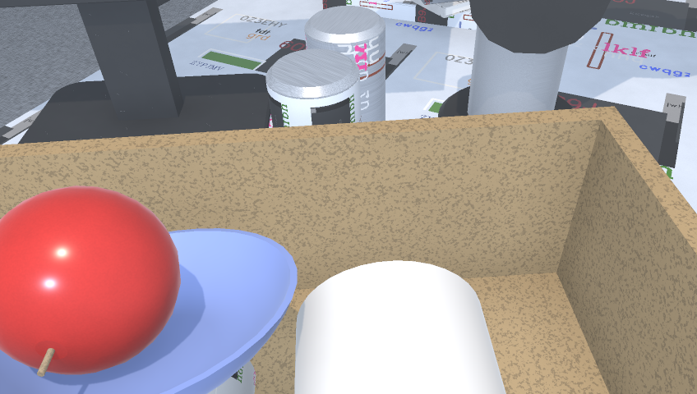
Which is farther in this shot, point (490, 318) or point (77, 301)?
point (490, 318)

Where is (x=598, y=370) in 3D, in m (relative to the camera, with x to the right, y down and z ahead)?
(0.138, 0.096, 0.313)

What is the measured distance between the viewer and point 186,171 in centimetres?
30.0

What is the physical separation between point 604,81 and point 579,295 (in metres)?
0.303

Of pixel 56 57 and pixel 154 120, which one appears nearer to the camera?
pixel 154 120

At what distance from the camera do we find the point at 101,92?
56.1 cm

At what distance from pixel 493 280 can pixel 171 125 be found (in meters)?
0.314

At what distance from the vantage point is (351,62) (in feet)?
1.050

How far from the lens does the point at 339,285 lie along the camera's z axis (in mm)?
240

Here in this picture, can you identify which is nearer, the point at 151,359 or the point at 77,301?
the point at 77,301

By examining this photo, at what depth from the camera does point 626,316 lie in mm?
278

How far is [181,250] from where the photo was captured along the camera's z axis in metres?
0.297

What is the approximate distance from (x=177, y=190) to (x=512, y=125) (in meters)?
0.180

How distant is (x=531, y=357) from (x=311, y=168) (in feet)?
0.535

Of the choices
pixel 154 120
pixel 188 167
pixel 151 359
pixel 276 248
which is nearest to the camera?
pixel 151 359

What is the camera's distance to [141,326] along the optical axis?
218 mm

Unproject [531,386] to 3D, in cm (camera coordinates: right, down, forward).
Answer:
(9.9, 10.3, 30.8)

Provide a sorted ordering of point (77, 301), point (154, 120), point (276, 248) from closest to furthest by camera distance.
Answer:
point (77, 301)
point (276, 248)
point (154, 120)

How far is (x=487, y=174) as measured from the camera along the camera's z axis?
0.312 meters

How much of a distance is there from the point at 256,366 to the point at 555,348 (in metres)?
0.171

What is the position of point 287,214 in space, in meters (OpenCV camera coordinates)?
(-0.035, 0.010, 0.324)

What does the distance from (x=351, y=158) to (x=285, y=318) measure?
11.4cm

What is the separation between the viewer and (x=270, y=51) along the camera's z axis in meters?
0.636
